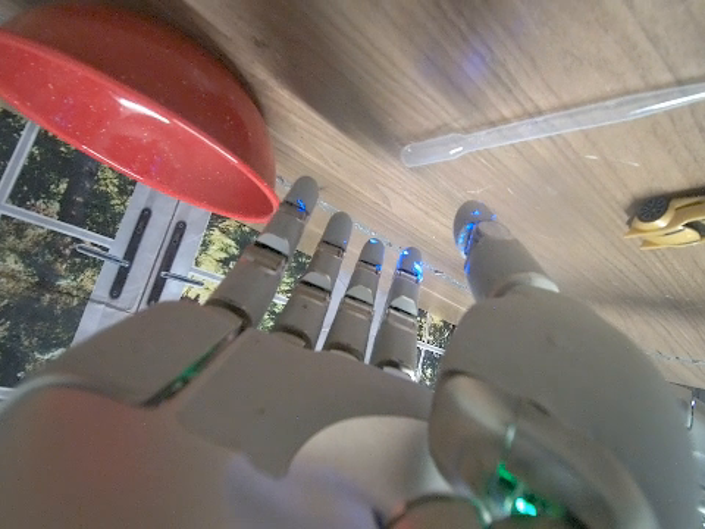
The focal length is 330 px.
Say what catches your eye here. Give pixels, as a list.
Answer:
- clear pipette [605, 115]

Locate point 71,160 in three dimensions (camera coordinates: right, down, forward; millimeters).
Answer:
(-363, -123, 461)

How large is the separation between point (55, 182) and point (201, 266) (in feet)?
0.632

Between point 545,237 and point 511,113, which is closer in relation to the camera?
point 511,113

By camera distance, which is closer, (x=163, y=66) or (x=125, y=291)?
(x=163, y=66)

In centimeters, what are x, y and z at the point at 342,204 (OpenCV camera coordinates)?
(-0.8, -5.3, 32.5)

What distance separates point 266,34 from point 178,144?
132mm

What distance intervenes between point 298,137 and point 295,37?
3.32 inches

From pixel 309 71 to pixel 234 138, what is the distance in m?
0.050

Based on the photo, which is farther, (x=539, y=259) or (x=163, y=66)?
(x=539, y=259)

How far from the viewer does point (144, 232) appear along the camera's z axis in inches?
19.50

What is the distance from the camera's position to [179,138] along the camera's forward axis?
25.6 centimetres

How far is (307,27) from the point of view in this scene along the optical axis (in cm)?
14.9

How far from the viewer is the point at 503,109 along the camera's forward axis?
0.148 m

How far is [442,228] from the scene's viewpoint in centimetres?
29.5

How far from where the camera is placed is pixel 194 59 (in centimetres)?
16.7

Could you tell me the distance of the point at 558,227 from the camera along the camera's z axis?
22.2cm

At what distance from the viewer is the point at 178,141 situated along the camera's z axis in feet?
0.844
